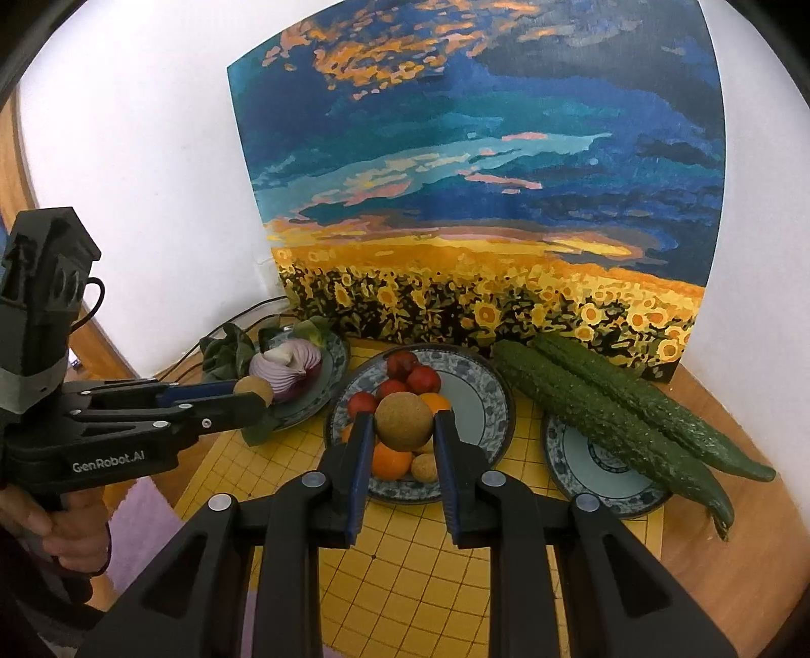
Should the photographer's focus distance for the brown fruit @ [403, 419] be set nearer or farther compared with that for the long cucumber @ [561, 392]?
Nearer.
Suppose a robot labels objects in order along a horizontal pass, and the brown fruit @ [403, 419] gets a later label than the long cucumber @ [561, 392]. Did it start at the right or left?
Right.
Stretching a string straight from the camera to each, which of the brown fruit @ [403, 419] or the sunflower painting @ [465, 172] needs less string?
The brown fruit.
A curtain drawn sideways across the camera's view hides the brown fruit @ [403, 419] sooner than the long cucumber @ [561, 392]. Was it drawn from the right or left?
Left.
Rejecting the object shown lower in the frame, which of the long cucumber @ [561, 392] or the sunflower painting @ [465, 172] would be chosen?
The sunflower painting.
